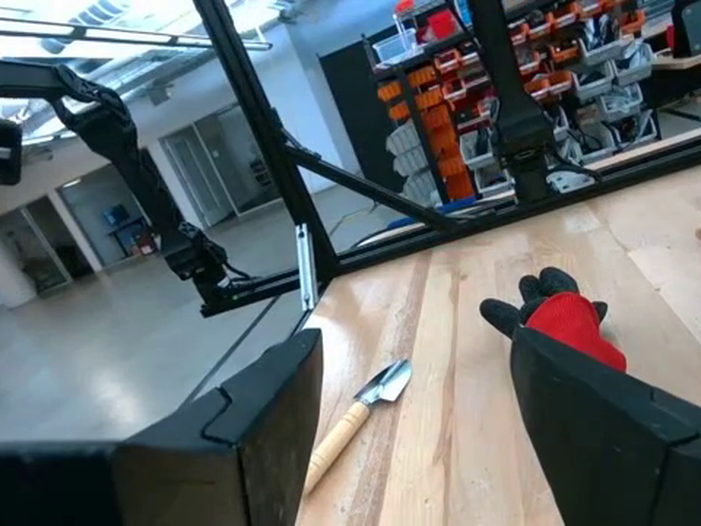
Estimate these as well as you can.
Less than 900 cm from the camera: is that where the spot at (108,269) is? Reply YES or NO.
YES.
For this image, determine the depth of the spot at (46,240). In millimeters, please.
4897 mm.
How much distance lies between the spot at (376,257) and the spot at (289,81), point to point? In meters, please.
4.562 m.
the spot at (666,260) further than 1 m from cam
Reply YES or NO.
NO.
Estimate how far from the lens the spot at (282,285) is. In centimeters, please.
87.4 cm.
